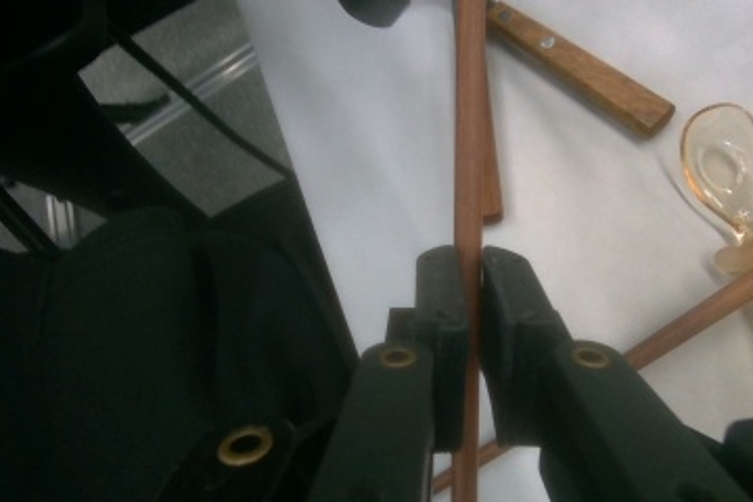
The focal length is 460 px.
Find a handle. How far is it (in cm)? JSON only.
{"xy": [624, 99], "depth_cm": 18.0}
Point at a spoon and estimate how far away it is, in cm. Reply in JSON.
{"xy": [726, 155], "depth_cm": 17.2}
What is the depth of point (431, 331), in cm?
7.5
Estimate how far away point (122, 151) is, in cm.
35.5
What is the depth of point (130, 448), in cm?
19.5
